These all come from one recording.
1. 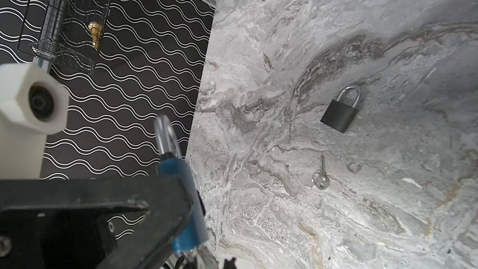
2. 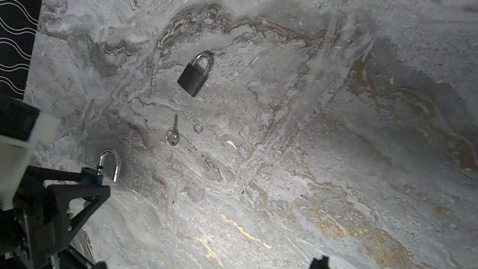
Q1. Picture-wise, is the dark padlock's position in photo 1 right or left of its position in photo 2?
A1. Right

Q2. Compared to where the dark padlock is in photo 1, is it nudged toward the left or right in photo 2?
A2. Left

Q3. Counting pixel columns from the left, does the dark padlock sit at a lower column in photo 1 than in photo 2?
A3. No

